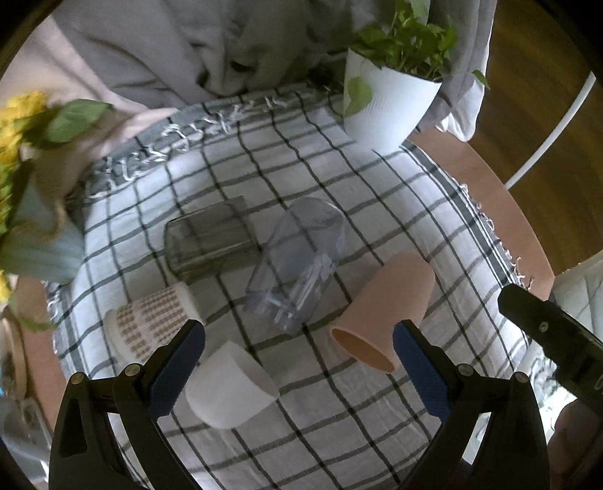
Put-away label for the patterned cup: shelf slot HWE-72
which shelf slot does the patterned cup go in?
Slot HWE-72
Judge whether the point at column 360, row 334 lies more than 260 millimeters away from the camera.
No
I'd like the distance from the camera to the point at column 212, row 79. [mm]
269 millimeters
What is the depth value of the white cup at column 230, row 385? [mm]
153 millimeters
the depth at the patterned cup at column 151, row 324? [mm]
172 millimeters
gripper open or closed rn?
Open
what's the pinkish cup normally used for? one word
Drinking
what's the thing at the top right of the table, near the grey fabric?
It's a green leafy plant in a white pot.
